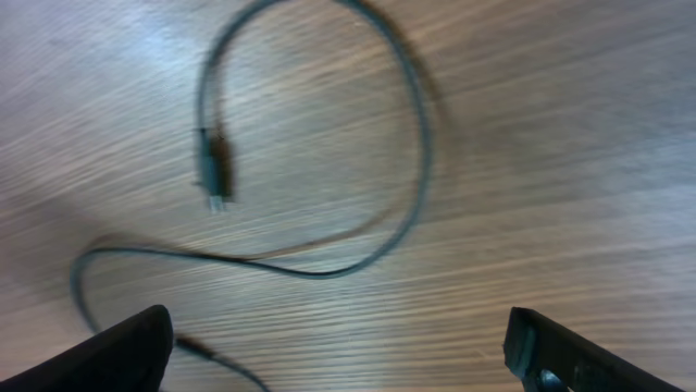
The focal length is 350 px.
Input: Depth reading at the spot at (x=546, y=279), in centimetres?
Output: The camera is 19.3 cm from the spot at (x=546, y=279).
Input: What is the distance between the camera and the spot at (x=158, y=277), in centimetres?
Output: Roughly 25.7 cm from the viewpoint.
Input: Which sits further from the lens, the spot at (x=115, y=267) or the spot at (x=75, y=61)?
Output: The spot at (x=115, y=267) is further away.
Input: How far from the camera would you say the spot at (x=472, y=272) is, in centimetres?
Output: The camera is 20.0 cm from the spot at (x=472, y=272).
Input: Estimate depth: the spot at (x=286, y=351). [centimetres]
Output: The depth is 27.1 cm.
